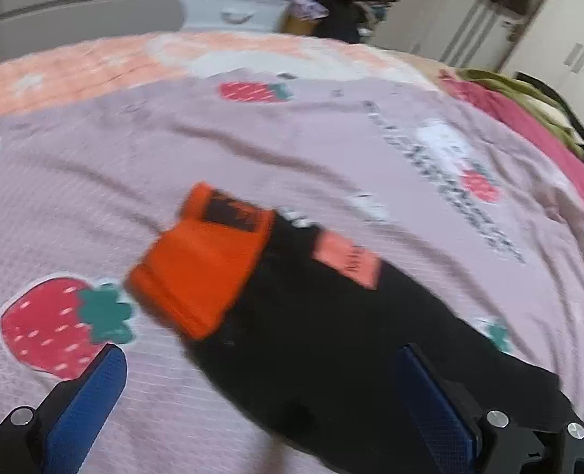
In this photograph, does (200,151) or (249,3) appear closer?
(200,151)

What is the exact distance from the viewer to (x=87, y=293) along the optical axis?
0.138 m

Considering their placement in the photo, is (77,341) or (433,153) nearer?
(77,341)

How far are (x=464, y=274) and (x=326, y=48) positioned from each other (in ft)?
1.522

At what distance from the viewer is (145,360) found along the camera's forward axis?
0.131 metres

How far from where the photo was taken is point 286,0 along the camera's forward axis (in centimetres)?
114.4

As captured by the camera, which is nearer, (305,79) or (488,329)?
(488,329)

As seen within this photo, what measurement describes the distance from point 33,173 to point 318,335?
0.642 feet

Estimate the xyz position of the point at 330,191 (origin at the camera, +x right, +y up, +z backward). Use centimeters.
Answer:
(2.8, 3.3, -24.0)

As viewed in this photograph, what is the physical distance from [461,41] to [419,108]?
9.263ft

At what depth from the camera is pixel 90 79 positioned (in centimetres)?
24.5

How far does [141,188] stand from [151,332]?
0.296ft

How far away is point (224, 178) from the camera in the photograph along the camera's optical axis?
215 millimetres

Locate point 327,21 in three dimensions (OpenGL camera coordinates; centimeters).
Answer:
(18.0, 95.6, -123.8)

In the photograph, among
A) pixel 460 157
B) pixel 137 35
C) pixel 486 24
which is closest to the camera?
pixel 137 35

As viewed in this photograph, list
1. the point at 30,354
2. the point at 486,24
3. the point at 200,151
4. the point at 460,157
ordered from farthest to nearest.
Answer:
the point at 486,24 > the point at 460,157 > the point at 200,151 > the point at 30,354

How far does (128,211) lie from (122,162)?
0.042m

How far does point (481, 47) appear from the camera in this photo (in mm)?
2202

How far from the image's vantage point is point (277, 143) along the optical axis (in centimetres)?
24.8

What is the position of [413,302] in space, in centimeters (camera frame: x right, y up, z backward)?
(8.1, -4.2, -20.6)

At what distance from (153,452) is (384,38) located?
3.201 m

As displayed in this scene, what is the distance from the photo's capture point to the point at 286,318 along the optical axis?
0.164 metres

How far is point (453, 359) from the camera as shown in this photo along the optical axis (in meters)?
0.191
